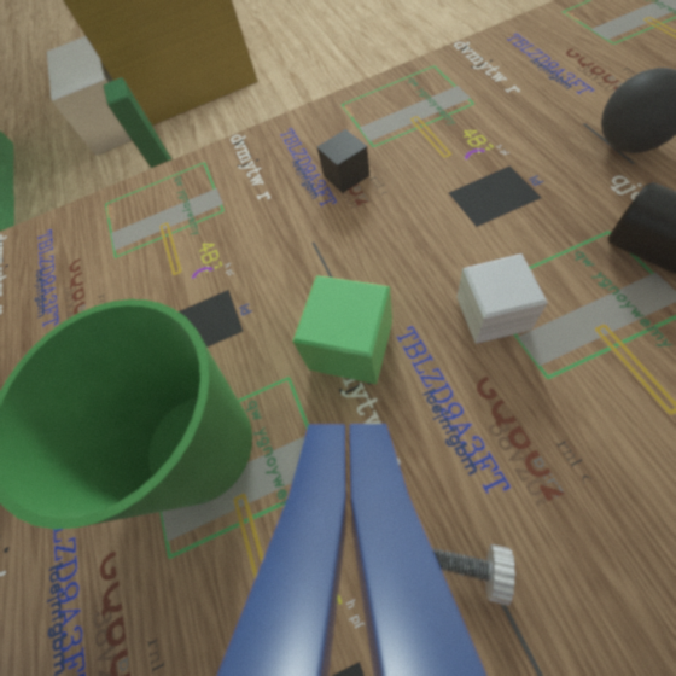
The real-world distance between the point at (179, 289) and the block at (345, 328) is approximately 13.0 cm.
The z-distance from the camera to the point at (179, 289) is 25.3 cm.
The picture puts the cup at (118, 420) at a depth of 18.7 cm.
